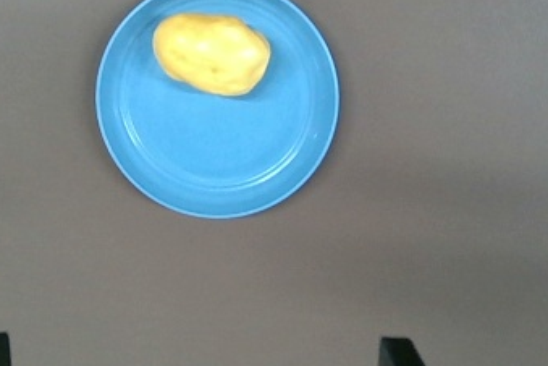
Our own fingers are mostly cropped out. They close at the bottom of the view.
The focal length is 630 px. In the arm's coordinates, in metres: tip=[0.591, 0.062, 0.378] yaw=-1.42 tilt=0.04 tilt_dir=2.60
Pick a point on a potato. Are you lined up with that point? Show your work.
Potato: at (210, 51)
Going straight down, the gripper lands at: (234, 130)
Error right in the image ≈ -0.016 m
Error up in the image ≈ 0.067 m
Image right, in the arm's axes = (cos(yaw), sin(yaw)) = (cos(-1.42), sin(-1.42)) = (0.150, -0.989)
Image up, in the arm's axes = (-sin(yaw), cos(yaw)) = (0.989, 0.150)
Move = error right × image right + error up × image up = -0.016 × (0.150, -0.989) + 0.067 × (0.989, 0.150) = (0.064, 0.026) m
New position = tip + move = (0.591, 0.062) + (0.064, 0.026) = (0.655, 0.088) m
Distance to move = √(0.064² + 0.026²) = 0.069 m
Lined up (within 0.02 m)? 0.069 ≥ 0.02, so no
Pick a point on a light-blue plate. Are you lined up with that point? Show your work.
Light-blue plate: at (220, 161)
Going straight down, the gripper lands at: (234, 130)
Error right in the image ≈ -0.013 m
Error up in the image ≈ -0.026 m
Image right, in the arm's axes = (cos(yaw), sin(yaw)) = (cos(-1.42), sin(-1.42)) = (0.150, -0.989)
Image up, in the arm's axes = (-sin(yaw), cos(yaw)) = (0.989, 0.150)
Move = error right × image right + error up × image up = -0.013 × (0.150, -0.989) + (-0.026) × (0.989, 0.150) = (-0.028, 0.009) m
New position = tip + move = (0.591, 0.062) + (-0.028, 0.009) = (0.563, 0.071) m
Distance to move = √((-0.028)² + 0.009²) = 0.029 m
Lined up (within 0.02 m)? 0.029 ≥ 0.02, so no
